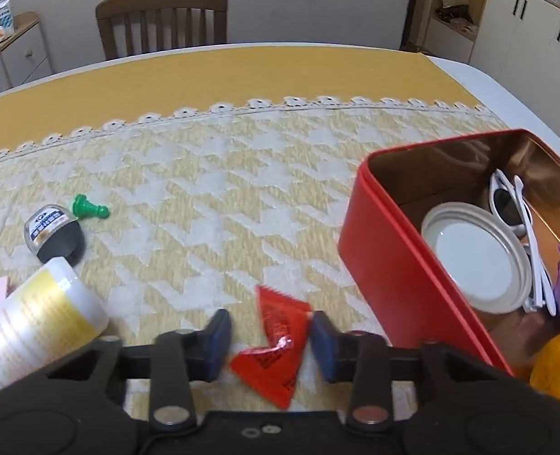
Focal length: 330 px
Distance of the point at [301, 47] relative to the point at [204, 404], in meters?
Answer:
About 0.440m.
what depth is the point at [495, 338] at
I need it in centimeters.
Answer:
About 16.0cm.
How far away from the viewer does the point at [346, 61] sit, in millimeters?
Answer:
About 395mm.
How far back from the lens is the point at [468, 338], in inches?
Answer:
About 4.2in.
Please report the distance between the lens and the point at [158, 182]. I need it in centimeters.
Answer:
About 23.4cm.
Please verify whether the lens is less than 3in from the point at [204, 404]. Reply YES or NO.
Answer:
NO.
